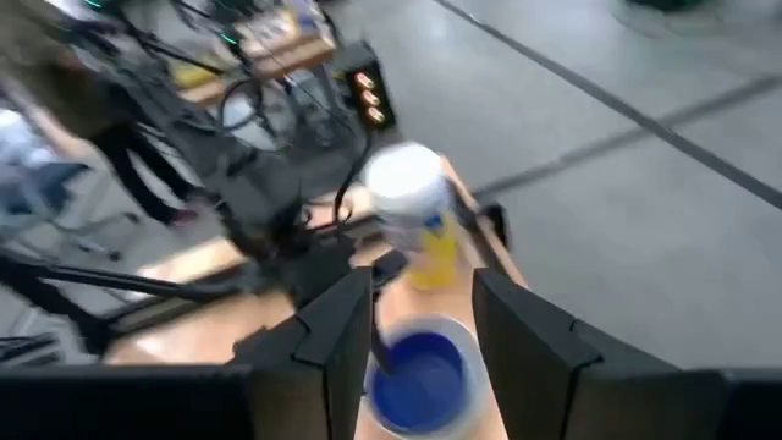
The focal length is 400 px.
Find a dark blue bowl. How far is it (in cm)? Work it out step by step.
Pixel: (417, 392)
Edges: (370, 383), (466, 383)
Apparent size = 466 − 370 = 96 px
Real size ≈ 11.7 cm
Distance = focal length × real size / apparent size = 400 × 11.7 / 96 = 48.8 cm
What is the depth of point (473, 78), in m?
2.856
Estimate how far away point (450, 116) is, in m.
2.579
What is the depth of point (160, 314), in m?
0.757
